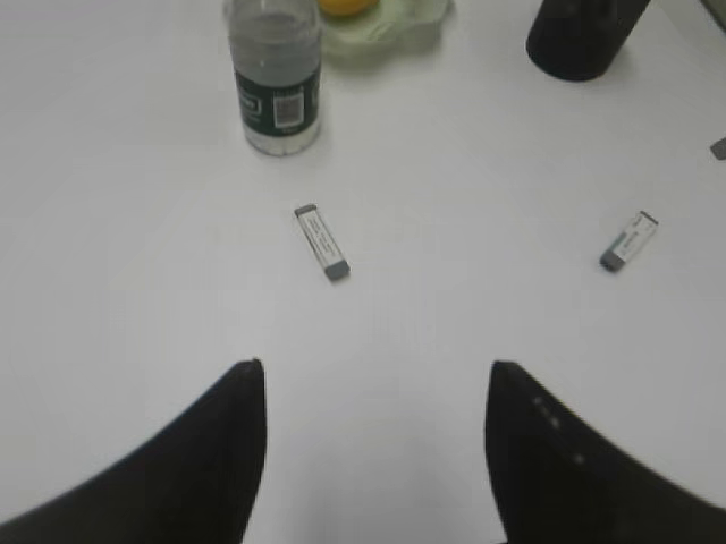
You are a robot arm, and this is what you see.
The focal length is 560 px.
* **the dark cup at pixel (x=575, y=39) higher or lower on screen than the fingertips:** Higher.
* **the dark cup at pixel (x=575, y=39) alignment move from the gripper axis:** Right by 16.8 cm, then up by 7.0 cm.
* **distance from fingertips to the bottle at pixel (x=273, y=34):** 27.7 cm.
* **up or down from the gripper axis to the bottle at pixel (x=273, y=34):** Up.
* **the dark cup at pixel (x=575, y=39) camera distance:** 45.7 cm.
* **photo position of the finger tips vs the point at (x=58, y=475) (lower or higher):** Higher.
